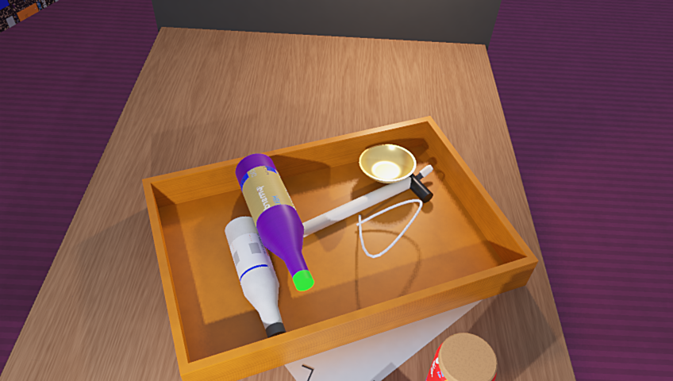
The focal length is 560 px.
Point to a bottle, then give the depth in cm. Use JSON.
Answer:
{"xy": [255, 272], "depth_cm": 91.3}

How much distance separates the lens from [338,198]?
1.11 meters

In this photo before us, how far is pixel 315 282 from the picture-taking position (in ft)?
3.20

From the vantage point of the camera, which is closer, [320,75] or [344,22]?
[320,75]

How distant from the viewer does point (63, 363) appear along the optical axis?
2.817 feet

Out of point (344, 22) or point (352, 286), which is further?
point (344, 22)

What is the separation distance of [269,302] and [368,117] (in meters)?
0.56

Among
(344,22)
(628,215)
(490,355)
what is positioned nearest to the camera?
(490,355)

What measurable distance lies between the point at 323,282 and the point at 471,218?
32.9 cm

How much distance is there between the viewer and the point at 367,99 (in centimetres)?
133.8

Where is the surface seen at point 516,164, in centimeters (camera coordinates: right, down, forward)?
(39.0, -5.6, 120.6)

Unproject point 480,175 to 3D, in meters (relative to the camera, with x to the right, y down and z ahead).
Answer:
(0.306, -0.031, 1.178)

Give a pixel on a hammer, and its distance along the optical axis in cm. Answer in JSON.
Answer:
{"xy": [367, 202], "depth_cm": 108.1}

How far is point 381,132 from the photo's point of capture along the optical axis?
3.773 feet

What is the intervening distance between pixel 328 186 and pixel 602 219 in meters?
1.40

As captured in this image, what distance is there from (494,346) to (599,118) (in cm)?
192.7

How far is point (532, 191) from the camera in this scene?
7.121 feet

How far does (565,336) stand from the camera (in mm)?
1748

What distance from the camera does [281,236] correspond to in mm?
917
